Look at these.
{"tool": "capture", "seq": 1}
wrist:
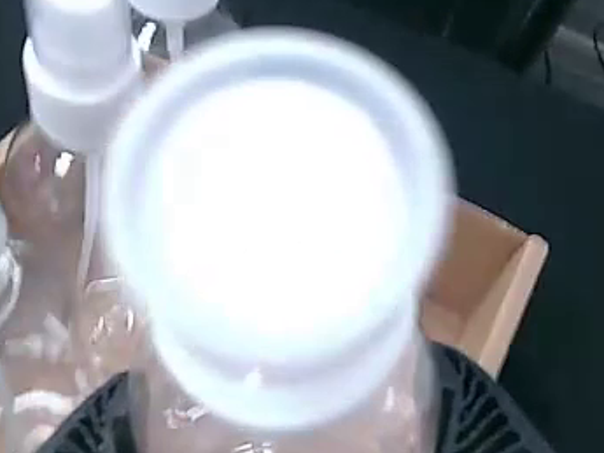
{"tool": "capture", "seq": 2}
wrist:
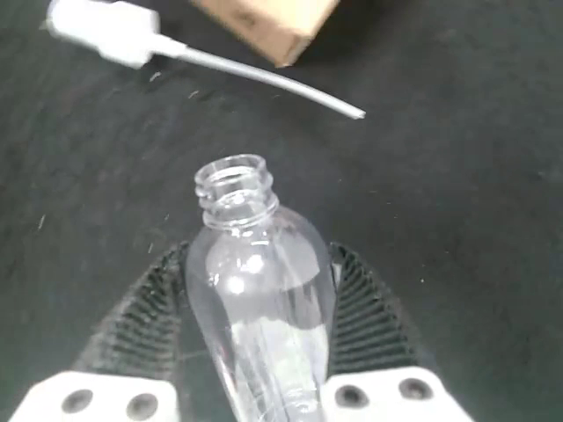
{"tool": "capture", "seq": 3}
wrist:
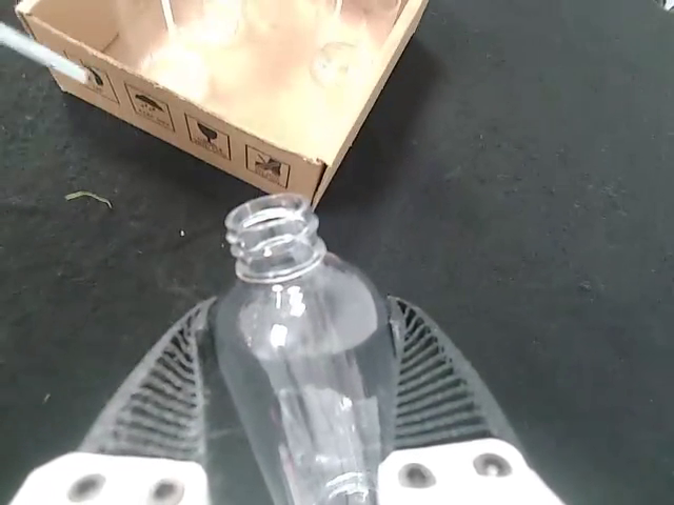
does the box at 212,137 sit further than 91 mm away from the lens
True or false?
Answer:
True
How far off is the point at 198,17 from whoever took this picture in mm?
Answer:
282 mm
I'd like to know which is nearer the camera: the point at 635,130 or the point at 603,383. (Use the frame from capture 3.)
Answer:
The point at 603,383
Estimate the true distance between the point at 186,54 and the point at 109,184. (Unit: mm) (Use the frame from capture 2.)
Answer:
76 mm
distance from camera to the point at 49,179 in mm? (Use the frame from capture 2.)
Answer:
202 mm
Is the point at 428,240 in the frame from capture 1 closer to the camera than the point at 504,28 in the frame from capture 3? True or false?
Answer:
True
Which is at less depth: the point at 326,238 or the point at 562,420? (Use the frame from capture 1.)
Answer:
The point at 326,238
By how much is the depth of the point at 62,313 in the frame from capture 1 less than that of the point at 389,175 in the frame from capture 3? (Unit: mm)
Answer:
86 mm
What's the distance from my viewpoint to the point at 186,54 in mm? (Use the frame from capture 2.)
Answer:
199 mm
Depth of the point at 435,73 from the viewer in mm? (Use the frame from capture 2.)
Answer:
212 mm
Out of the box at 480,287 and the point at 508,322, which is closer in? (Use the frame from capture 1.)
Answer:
The point at 508,322
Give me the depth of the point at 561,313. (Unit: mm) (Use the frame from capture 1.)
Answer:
280 mm
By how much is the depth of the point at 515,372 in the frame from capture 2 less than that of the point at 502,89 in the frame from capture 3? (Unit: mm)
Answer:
64 mm
